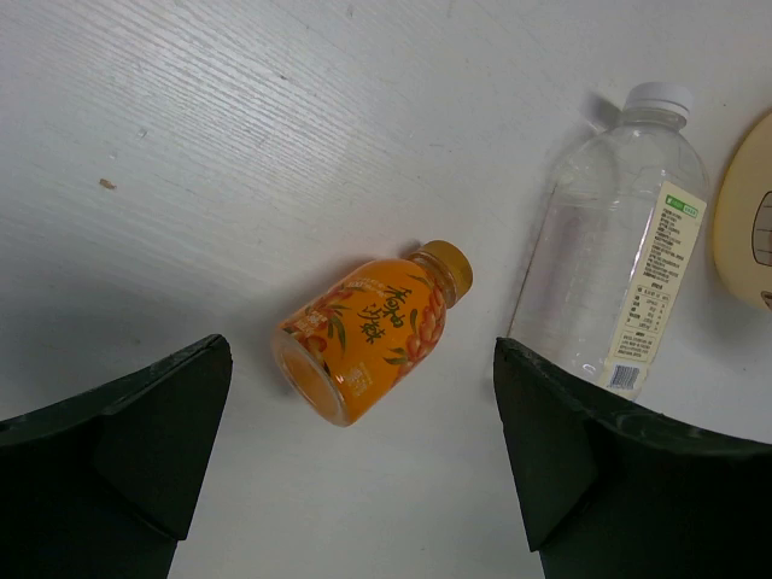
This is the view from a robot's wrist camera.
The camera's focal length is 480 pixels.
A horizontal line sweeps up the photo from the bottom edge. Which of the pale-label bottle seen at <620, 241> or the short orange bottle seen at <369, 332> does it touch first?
The short orange bottle

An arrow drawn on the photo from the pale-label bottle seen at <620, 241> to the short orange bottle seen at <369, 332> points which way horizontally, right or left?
Left

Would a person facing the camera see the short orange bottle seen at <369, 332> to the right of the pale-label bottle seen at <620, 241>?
Yes

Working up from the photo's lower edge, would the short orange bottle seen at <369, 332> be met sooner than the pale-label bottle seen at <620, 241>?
Yes

